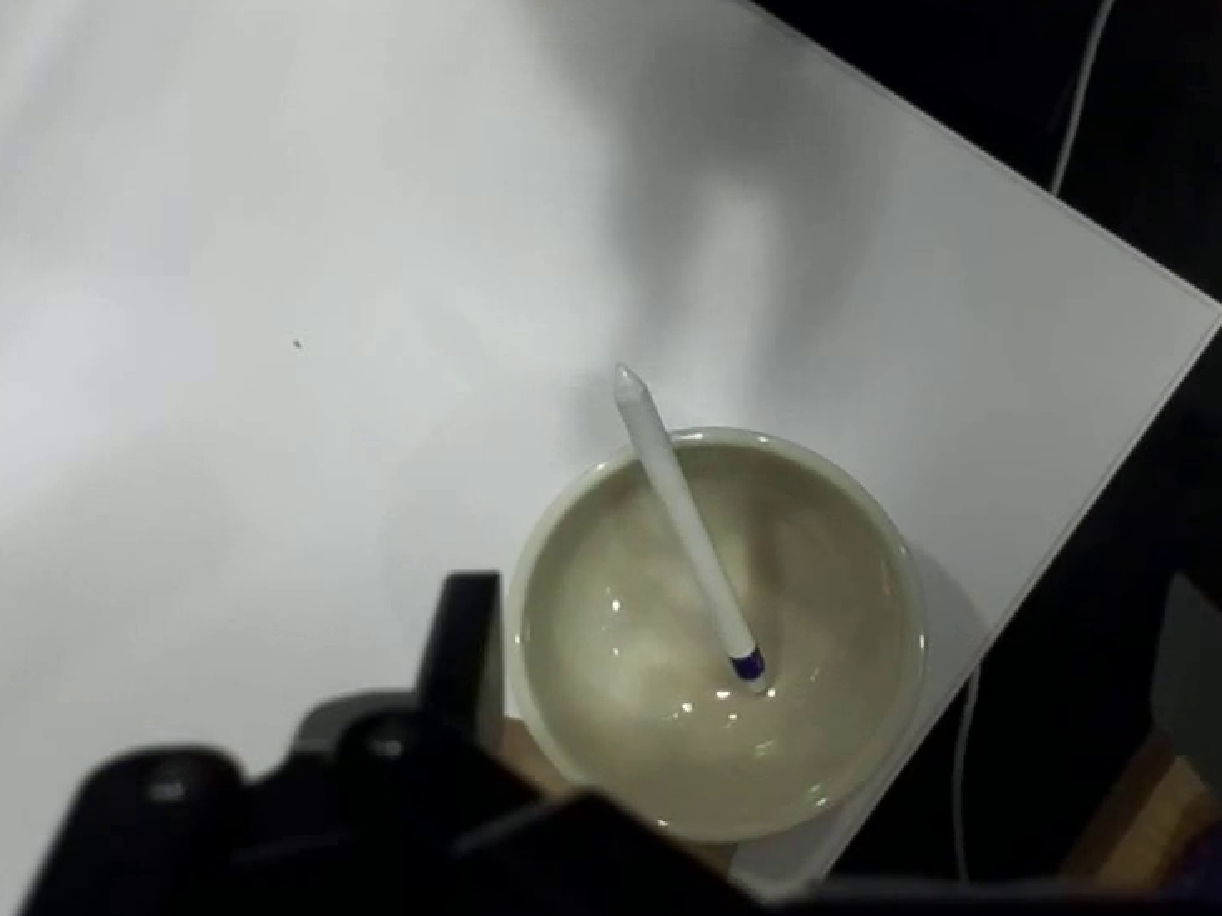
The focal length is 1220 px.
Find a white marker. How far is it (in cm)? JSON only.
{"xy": [689, 526], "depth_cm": 40.2}
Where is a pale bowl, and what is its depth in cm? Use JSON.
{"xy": [591, 674], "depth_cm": 42.8}
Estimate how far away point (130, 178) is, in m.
0.441
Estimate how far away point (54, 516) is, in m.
0.455
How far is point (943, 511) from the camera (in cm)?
43.2
